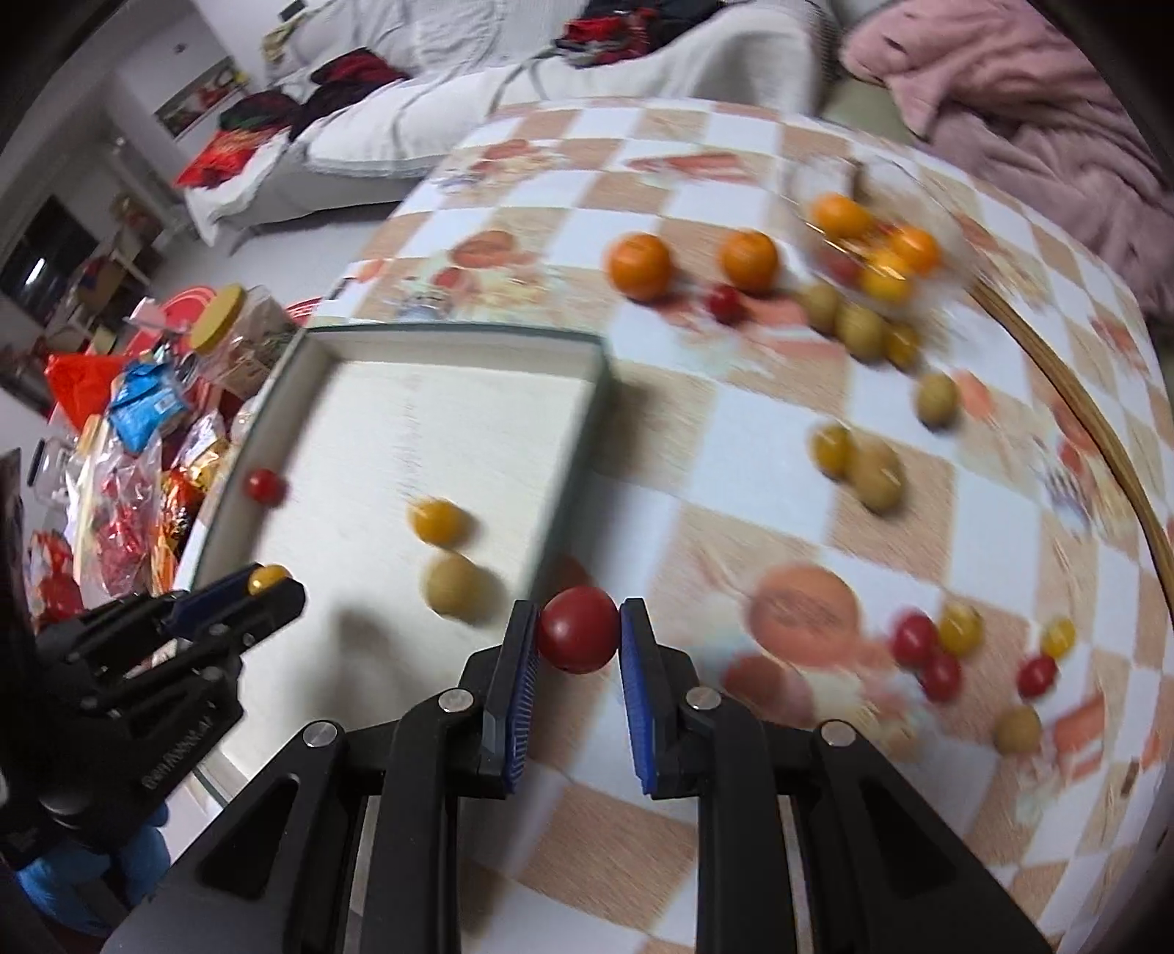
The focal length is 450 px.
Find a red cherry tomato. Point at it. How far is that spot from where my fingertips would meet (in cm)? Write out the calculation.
Where the fingertips would meet: at (579, 625), depth ~ 12.9 cm
Red cherry tomato: at (580, 621), depth ~ 11.2 cm
Ahead = object depth - fingertip depth = 11.2 - 12.9 = -1.7 cm
Right of the fingertips ~ 0.0 cm
Down from the fingertips ~ -0.6 cm
Total distance = sqrt(ahead**2 + right**2 + down**2) = sqrt((-1.7)**2 + 0.0**2 + (-0.6)**2) = 1.8 cm
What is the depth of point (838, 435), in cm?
16.7
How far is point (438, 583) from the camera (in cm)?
17.6
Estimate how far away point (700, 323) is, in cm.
22.2
